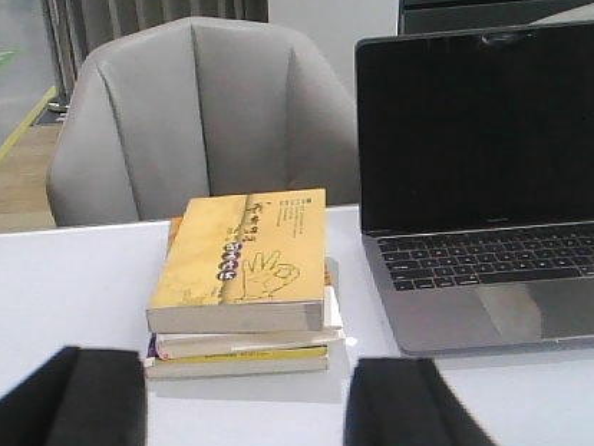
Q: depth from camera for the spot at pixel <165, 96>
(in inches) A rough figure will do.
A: about 42 in
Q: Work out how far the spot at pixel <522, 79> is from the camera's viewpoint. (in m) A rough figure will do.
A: about 0.74 m
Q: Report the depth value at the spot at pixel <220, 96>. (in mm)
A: about 1090 mm
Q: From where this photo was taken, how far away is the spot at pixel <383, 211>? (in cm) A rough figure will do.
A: about 77 cm
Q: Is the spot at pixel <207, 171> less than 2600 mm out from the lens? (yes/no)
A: yes
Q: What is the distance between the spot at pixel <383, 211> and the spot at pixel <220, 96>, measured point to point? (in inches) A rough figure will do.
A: about 17 in
